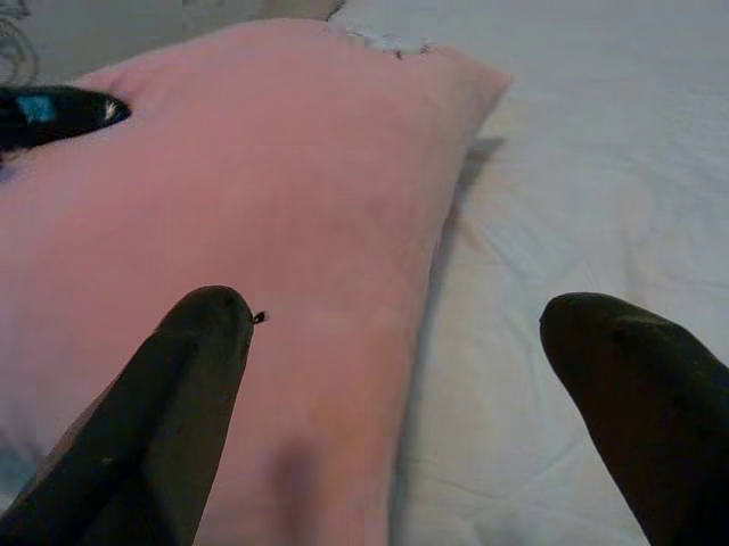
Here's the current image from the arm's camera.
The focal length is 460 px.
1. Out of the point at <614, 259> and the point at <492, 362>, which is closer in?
the point at <492, 362>
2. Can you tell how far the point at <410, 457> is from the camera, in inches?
10.0 inches
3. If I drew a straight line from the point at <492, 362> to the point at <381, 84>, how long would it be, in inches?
7.3 inches
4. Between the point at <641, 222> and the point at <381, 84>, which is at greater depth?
the point at <641, 222>
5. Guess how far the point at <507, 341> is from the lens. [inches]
11.4 inches
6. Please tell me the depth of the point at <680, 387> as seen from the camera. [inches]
2.6 inches
